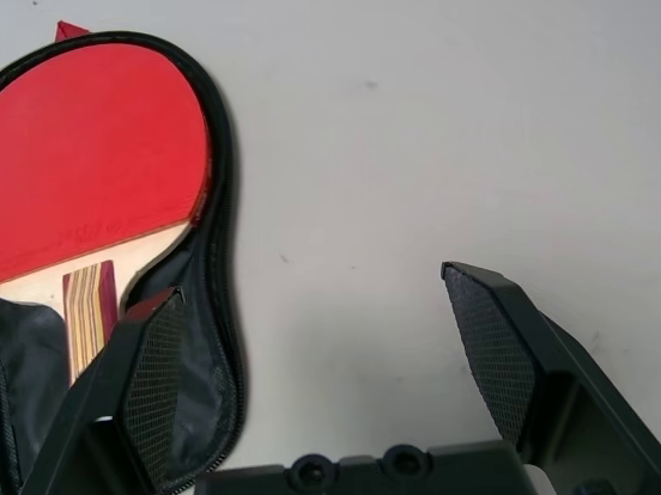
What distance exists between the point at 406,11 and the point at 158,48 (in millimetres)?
146

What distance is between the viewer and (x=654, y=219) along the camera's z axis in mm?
224

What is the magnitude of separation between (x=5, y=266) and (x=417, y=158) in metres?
0.22

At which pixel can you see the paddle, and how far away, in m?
[71,169], 0.249 m

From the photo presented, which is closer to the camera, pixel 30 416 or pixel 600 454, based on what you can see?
pixel 600 454

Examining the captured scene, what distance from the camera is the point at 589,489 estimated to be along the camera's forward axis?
0.07 meters

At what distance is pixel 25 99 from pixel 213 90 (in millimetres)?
111

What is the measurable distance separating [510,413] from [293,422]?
0.13 metres

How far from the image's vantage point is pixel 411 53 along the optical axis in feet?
0.87

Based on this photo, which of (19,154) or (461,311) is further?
(19,154)

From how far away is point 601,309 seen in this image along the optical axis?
0.21 metres

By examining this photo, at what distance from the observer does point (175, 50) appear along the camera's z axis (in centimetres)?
27.4

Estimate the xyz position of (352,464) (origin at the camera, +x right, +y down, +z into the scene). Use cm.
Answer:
(0.3, 3.0, 6.4)

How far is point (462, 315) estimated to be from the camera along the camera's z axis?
0.399 feet

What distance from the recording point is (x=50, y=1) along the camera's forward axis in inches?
11.78

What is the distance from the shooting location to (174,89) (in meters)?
0.26

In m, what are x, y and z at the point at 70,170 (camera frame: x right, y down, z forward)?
(-0.140, -0.042, 0.249)
